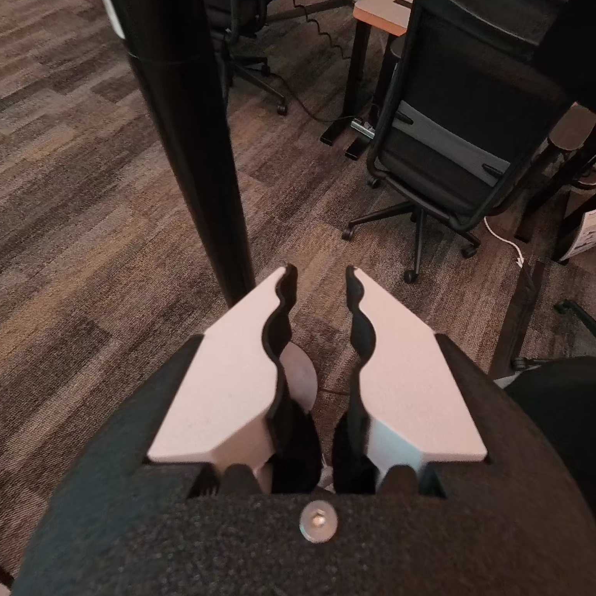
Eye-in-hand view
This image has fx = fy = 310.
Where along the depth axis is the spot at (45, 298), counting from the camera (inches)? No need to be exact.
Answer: About 53 inches from the camera.
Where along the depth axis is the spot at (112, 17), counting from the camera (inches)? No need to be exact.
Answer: About 7 inches from the camera.
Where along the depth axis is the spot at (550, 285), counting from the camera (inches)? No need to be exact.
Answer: About 58 inches from the camera.
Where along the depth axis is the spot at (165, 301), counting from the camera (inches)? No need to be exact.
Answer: About 54 inches from the camera.
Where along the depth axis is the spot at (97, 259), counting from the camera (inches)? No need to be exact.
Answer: About 57 inches from the camera.
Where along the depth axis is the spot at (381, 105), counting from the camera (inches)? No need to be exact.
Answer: About 68 inches from the camera.
